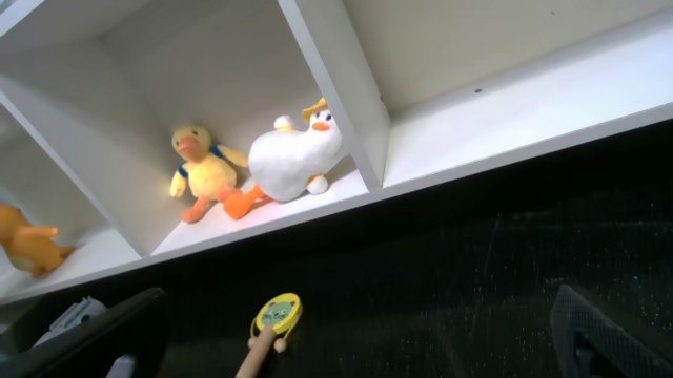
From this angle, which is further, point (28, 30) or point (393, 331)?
point (28, 30)

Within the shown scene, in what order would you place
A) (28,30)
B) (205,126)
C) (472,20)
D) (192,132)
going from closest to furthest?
(28,30) < (472,20) < (192,132) < (205,126)

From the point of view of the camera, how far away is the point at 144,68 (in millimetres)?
463

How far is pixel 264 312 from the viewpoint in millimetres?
360

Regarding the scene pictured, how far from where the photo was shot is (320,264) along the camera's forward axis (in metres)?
0.410

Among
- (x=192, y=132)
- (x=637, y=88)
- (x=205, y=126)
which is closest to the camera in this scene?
(x=637, y=88)

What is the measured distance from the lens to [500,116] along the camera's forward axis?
33.0 centimetres

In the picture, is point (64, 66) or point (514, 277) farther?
point (64, 66)

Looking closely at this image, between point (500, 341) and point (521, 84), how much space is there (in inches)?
10.57

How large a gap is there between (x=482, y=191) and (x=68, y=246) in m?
0.725

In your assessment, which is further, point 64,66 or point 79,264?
point 79,264

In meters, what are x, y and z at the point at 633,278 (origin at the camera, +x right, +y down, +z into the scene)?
(0.207, 0.060, 0.236)

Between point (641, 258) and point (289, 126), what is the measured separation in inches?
12.62

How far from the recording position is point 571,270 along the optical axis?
0.858ft

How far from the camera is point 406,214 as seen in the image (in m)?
0.416

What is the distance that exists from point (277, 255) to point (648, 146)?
430 millimetres

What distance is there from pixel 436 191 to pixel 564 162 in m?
0.138

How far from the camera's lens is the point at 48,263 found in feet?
1.861

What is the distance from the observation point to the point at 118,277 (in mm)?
667

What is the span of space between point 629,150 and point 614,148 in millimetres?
13

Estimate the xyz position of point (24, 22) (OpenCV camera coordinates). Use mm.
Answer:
(-277, -152, 307)

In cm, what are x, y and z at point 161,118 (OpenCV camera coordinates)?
(-25.2, -10.8, 49.9)

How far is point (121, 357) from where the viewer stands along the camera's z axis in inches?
3.17
